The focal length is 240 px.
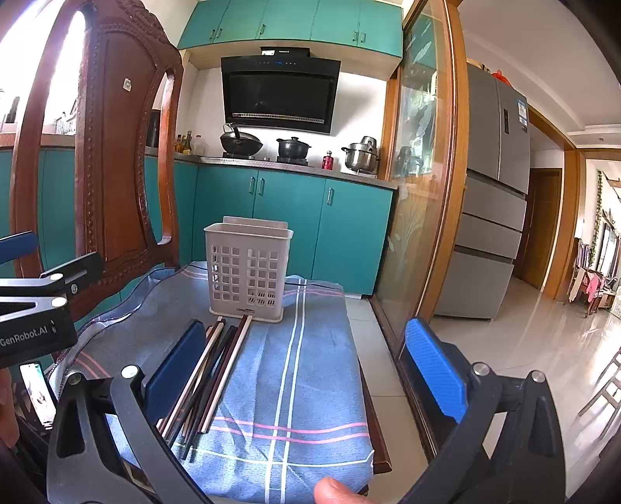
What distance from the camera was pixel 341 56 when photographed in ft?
4.44

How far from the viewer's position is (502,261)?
1244mm

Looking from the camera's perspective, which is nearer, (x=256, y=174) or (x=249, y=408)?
(x=249, y=408)

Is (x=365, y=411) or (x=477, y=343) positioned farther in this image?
(x=477, y=343)

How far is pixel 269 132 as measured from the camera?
1.75 meters

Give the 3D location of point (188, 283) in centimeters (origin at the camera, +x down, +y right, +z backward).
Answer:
(6.7, -25.0, -45.3)

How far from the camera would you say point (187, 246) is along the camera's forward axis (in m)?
1.43

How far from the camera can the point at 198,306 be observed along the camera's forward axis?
15.66 inches

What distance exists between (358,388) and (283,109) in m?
1.87

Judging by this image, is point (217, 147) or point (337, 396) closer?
point (337, 396)

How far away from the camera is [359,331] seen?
1.19 metres

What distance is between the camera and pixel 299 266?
59.24 inches

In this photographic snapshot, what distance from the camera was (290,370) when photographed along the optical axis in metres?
0.28

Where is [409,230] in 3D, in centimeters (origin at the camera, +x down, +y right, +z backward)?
(-10.9, 51.3, -111.4)

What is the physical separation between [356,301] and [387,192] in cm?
72.1

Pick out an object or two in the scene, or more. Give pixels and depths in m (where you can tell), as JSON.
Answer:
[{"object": "basket", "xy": [248, 268], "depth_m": 0.371}, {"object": "glass sliding door", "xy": [423, 175]}]

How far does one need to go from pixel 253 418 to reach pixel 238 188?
1.37 meters

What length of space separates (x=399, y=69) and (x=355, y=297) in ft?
5.86
